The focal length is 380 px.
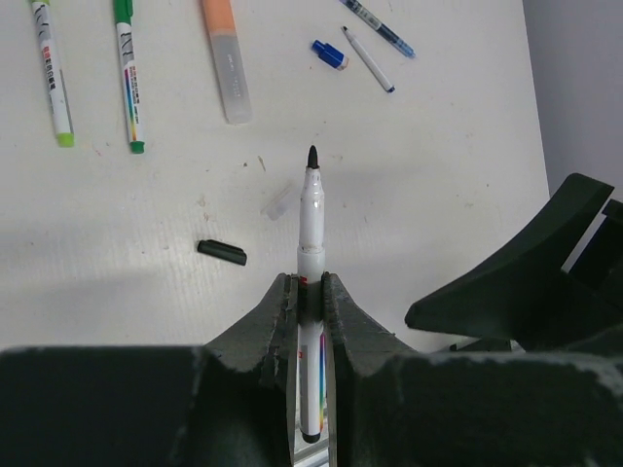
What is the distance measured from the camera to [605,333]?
0.15m

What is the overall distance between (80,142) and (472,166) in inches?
17.61

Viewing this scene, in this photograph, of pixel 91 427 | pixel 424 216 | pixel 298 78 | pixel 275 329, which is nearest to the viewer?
pixel 91 427

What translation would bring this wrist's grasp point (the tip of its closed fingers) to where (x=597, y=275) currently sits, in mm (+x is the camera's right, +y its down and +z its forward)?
(149, 2, 48)

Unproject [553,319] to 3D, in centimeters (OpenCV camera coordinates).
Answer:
(13.2, 4.5, 20.7)

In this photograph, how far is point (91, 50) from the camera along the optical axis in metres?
0.29

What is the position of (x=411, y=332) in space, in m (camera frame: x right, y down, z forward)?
(0.113, 0.108, 0.433)

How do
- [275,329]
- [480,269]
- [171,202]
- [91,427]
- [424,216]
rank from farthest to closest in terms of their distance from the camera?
[424,216]
[171,202]
[480,269]
[275,329]
[91,427]

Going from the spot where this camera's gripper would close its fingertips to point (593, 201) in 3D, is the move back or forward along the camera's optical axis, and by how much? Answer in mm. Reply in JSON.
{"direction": "forward", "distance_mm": 41}

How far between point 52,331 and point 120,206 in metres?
0.10

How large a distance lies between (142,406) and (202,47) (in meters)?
0.36

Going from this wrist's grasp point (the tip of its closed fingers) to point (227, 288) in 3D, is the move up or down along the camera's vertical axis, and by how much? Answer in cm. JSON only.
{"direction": "down", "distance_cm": 2.6}

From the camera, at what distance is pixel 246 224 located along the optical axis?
0.34 meters

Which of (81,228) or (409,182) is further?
(409,182)

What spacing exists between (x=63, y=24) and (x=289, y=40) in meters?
0.19

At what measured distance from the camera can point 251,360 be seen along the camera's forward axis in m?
0.07

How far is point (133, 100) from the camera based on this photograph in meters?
0.29

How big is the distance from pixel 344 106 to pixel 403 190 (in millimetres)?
116

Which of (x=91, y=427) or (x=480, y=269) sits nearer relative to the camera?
(x=91, y=427)

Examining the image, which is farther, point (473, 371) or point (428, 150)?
point (428, 150)

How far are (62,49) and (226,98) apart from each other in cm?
12.2

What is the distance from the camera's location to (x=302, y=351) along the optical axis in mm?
151

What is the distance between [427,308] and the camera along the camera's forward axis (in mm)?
197

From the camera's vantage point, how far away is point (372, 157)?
0.42m

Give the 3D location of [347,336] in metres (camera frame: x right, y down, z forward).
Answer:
(0.008, 0.022, 0.087)

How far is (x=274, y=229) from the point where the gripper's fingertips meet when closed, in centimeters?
21.0

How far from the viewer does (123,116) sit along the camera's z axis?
0.965ft
